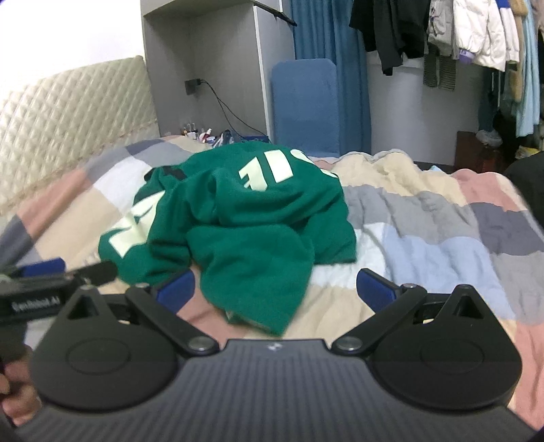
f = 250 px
Query: If you measured straight from the spot at (493, 200) to the spot at (94, 199) with a ruler, what would you get? No need to be exact. Answer in a sentence.
Result: The 3D distance between the spot at (493, 200) and the spot at (94, 199) comes to 111 centimetres.
Query: Estimate the real-world distance between the spot at (144, 121) and the spot at (74, 204). No need to be exact. Answer in a sentence.
Result: Taking depth into account, the spot at (144, 121) and the spot at (74, 204) are 69 centimetres apart.
Query: depth of the spot at (74, 204)
No need to be exact. Answer in a sentence.
Result: The spot at (74, 204) has a depth from the camera of 55 centimetres.
Query: checking depth order, the spot at (493, 200) or the spot at (188, 215) nearer the camera? Answer in a sentence.
Result: Checking the spot at (493, 200) against the spot at (188, 215), the one with less depth is the spot at (188, 215).
Query: Quick one: the spot at (420, 97) or the spot at (94, 199), which is farther out from the camera? Answer in a sentence.
Result: Of the pair the spot at (94, 199) and the spot at (420, 97), the one farther out is the spot at (420, 97).
